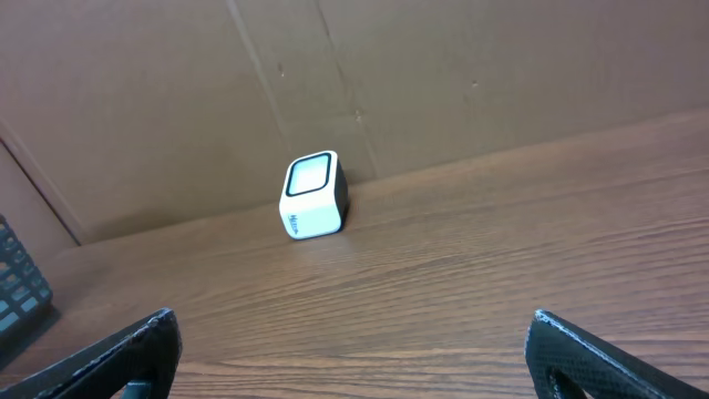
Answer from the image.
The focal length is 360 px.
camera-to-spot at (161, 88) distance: 676 mm.
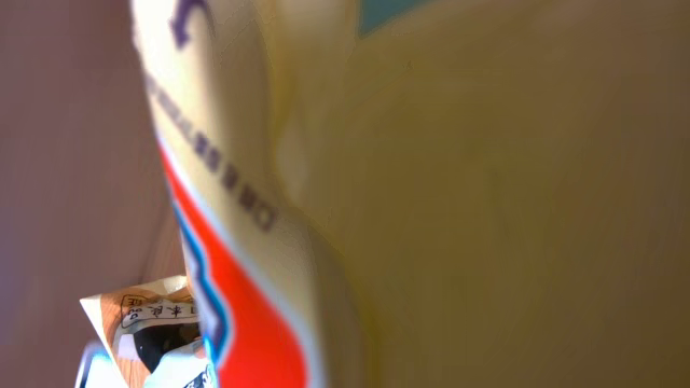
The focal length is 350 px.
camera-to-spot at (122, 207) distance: 365 mm.
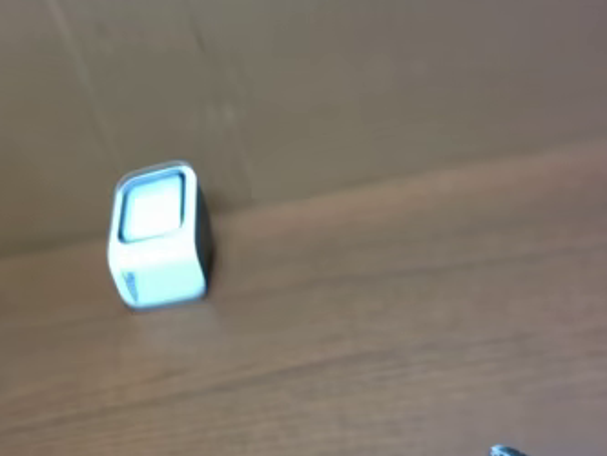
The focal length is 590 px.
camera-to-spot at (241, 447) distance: 401 mm.
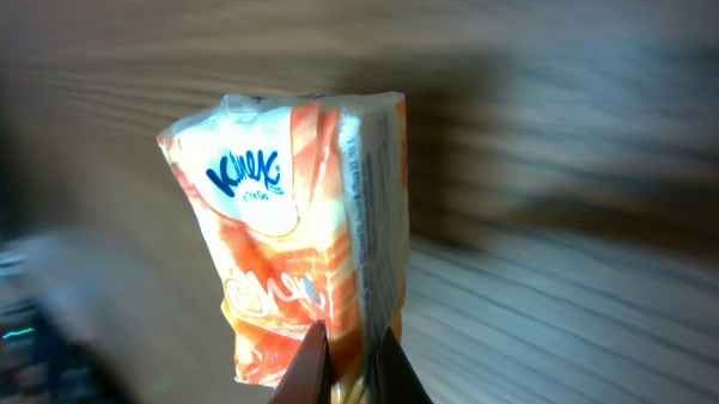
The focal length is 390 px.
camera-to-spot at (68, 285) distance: 462 mm.
